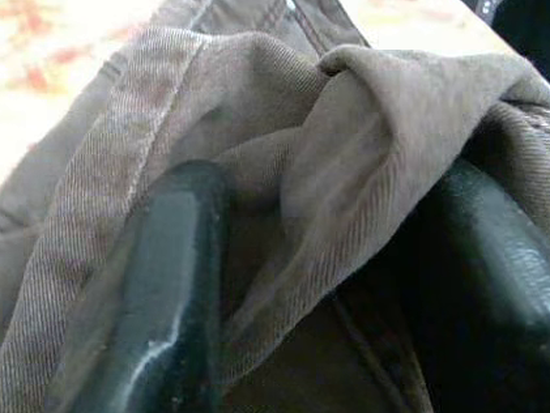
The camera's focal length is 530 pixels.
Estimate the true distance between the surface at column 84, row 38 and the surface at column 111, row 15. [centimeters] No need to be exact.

4

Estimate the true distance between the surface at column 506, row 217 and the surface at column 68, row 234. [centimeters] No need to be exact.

7

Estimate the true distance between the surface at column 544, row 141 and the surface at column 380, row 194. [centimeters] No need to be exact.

3

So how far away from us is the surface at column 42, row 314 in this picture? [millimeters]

81

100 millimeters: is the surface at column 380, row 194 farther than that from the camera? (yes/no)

No.

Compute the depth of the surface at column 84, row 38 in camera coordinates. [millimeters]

289

